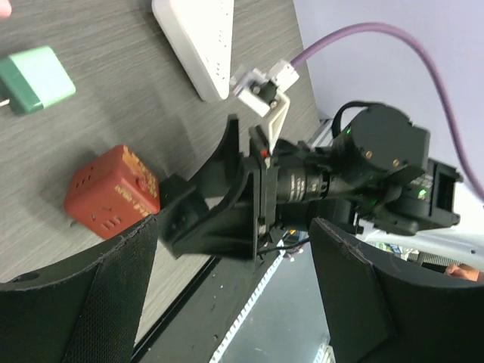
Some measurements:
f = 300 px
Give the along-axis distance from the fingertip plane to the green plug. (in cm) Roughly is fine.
13 cm
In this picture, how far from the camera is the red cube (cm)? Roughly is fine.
24 cm
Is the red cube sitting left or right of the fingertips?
left
